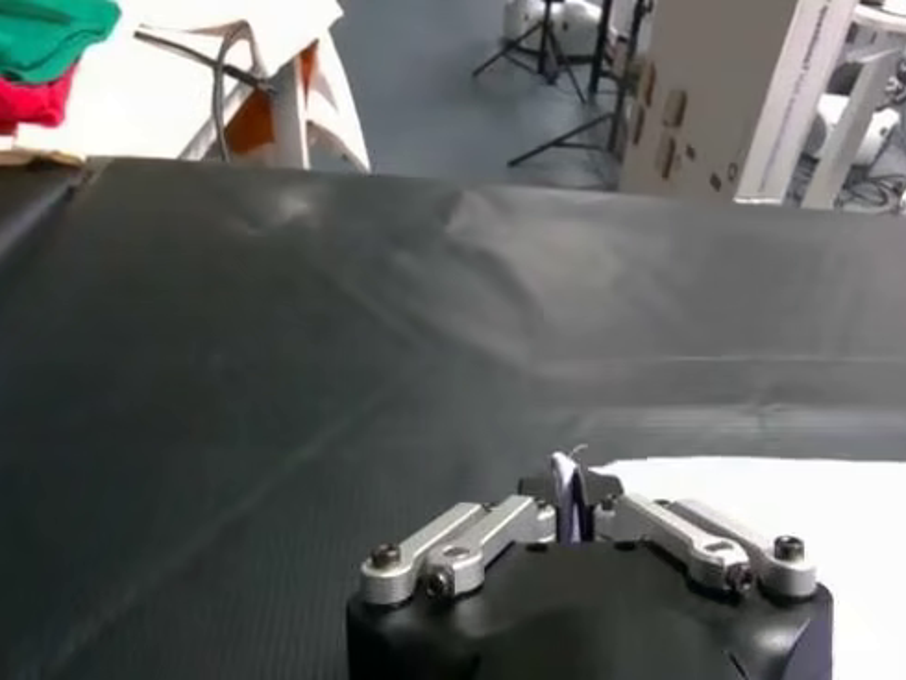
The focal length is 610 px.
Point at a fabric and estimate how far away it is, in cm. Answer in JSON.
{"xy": [8, 104], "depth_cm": 33.4}
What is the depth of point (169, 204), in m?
0.33
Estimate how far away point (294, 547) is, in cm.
19.7
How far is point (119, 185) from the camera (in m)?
0.34
